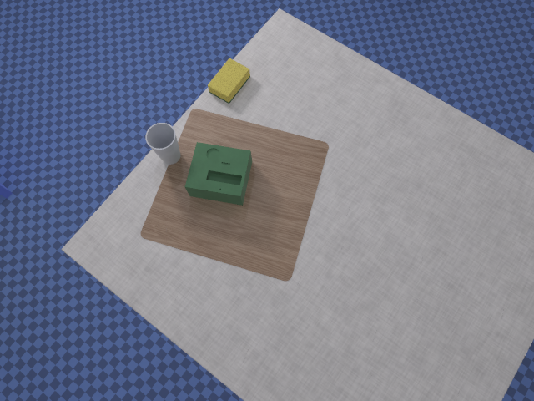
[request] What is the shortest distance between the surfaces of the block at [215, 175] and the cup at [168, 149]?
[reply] 5 centimetres.
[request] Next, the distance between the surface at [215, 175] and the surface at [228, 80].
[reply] 30 centimetres.
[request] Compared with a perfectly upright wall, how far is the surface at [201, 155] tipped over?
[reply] 90 degrees.
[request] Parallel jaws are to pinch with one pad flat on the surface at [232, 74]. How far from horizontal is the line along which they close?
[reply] 90 degrees.
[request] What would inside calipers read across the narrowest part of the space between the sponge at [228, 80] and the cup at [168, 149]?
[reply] 19 centimetres.
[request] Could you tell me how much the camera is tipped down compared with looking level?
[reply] 70 degrees.
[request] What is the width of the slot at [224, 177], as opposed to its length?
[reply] 3 centimetres.
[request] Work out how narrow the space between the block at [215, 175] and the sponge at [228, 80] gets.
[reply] 17 centimetres.
